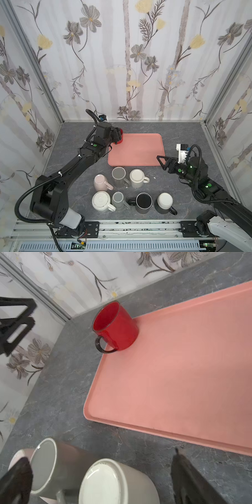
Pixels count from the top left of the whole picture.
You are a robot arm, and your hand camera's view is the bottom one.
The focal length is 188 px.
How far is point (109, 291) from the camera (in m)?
0.708
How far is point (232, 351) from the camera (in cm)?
29.4
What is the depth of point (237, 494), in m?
0.213
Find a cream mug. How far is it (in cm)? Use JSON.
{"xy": [103, 495], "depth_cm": 23.8}
